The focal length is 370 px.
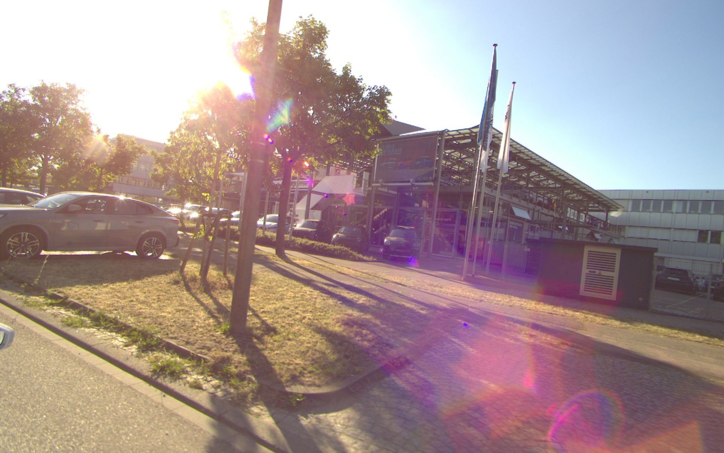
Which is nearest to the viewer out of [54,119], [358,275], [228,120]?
[228,120]

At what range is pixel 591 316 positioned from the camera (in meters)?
8.87

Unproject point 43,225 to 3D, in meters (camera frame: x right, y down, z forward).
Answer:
(-6.81, -0.22, 7.91)

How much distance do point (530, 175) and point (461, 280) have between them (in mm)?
26969

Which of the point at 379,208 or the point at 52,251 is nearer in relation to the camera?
the point at 52,251

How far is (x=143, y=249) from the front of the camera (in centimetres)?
987

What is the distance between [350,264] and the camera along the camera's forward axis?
1490cm

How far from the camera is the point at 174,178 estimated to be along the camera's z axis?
2221 centimetres

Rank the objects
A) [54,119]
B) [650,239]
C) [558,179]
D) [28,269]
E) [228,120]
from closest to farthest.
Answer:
[228,120] → [28,269] → [54,119] → [558,179] → [650,239]

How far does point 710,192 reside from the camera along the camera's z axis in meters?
47.0

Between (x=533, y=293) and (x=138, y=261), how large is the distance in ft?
39.7

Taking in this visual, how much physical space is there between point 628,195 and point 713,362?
57688 millimetres

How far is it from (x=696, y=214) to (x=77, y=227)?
63250 millimetres

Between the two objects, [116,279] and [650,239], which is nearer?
[116,279]

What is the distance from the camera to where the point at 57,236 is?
26.8 ft

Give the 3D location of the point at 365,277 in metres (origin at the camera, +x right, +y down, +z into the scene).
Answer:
(0.05, 1.18, 11.15)

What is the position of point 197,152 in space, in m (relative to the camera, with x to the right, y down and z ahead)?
(-3.31, -1.61, 7.40)

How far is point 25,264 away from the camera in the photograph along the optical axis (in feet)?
24.3

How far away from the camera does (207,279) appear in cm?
716

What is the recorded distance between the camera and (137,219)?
31.6ft

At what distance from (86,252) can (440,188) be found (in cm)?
2046

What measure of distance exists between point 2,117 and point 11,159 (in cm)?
734

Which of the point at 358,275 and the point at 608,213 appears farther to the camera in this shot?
the point at 608,213
